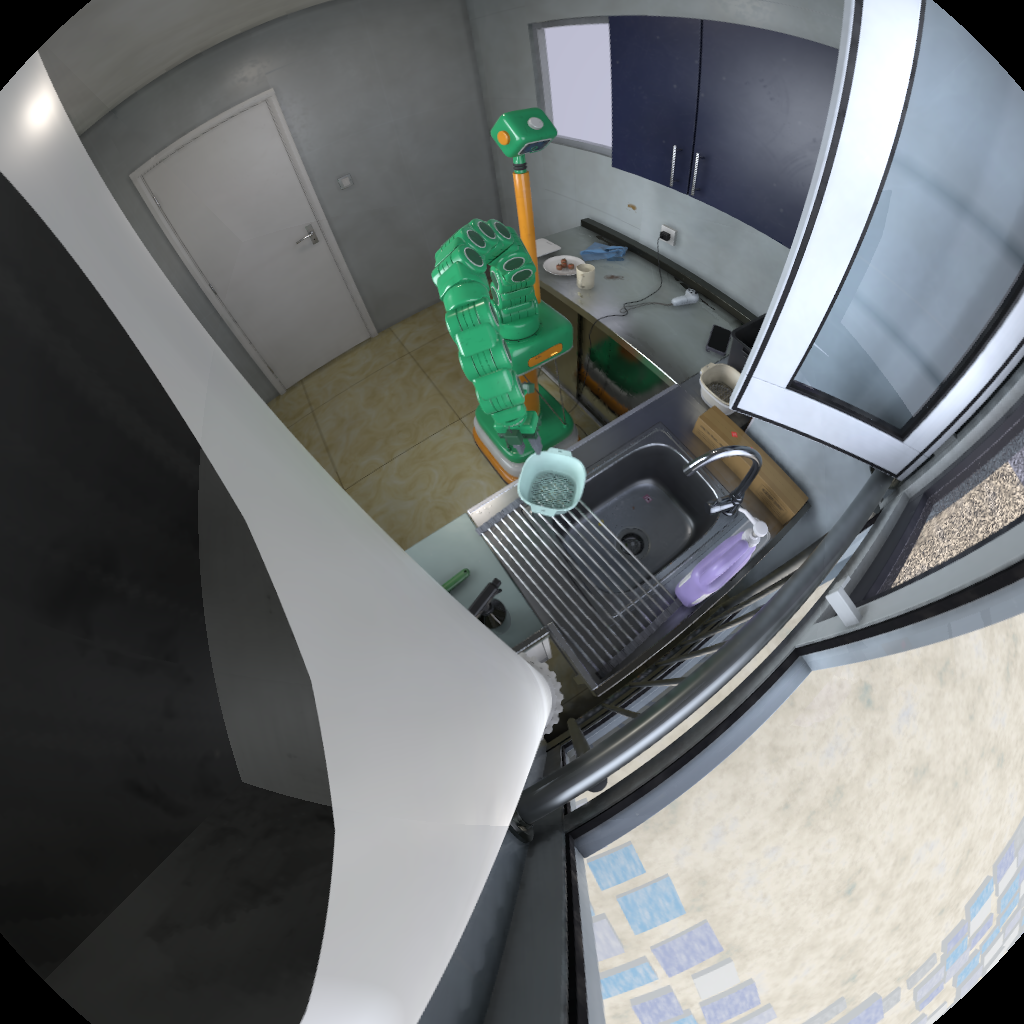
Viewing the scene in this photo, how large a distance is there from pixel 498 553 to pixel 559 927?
0.891m

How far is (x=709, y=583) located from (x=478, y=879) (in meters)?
0.870

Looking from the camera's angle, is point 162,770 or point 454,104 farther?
point 454,104

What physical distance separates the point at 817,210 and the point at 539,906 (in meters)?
0.868

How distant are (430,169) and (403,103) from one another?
0.537 metres

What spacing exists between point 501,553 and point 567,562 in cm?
17.8

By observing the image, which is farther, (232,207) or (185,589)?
(232,207)

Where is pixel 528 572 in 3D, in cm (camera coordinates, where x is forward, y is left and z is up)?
(103.6, -4.3, -15.8)

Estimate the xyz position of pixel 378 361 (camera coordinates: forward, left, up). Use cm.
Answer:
(264.1, 96.6, 108.9)

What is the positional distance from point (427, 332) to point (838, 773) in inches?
1863.81

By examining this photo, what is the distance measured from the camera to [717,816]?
81.454ft

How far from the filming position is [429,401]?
94.39 inches

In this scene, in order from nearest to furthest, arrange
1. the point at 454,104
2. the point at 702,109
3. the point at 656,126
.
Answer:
the point at 702,109
the point at 656,126
the point at 454,104

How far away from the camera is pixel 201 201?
1261mm

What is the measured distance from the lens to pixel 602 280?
155.8cm

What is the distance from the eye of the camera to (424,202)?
2.114 meters

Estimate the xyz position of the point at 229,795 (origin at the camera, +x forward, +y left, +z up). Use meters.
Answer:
(0.086, 0.095, -0.096)

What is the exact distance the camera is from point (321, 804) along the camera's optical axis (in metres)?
0.124

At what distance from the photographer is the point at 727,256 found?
1.268 meters

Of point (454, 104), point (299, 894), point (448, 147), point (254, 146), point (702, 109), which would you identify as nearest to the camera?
point (299, 894)

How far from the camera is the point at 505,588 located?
1.025m

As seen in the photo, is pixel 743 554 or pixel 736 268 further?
pixel 736 268

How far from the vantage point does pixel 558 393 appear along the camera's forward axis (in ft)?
7.571
